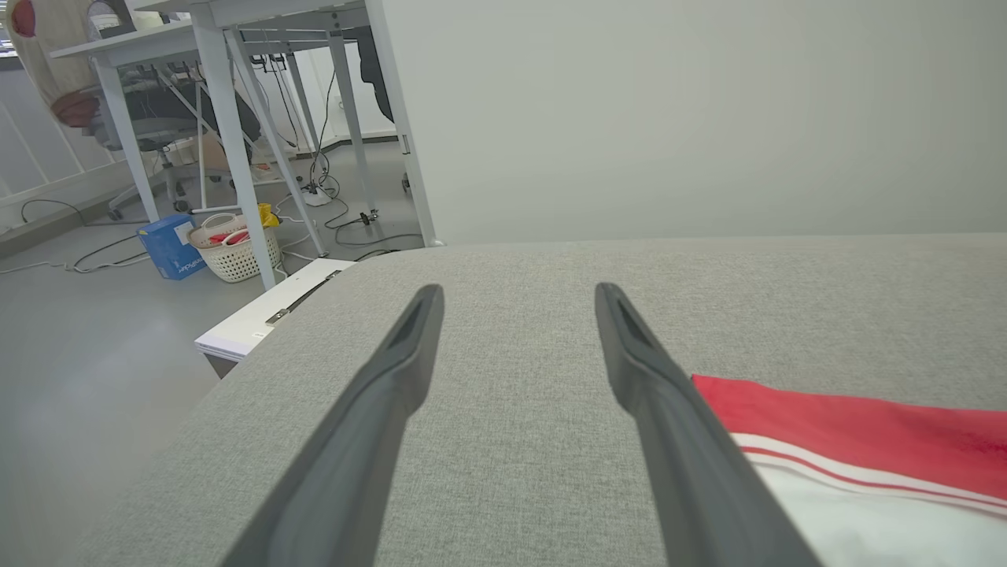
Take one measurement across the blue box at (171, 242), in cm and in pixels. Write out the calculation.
True size ≈ 22.9 cm
Edges: (161, 219), (185, 276)
Size in the image = √((185 - 161)² + (276 - 219)²) = 62 px
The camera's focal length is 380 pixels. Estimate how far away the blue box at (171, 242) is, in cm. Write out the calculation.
Depth = focal length · true size / size in the image = 380 · 22.9 / 62 = 140.4 cm
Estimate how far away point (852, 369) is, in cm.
24.4
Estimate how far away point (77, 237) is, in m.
2.187
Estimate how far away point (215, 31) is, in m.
0.823
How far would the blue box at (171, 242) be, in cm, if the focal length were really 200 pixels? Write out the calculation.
Depth = focal length · true size / size in the image = 200 · 22.9 / 62 = 73.9 cm
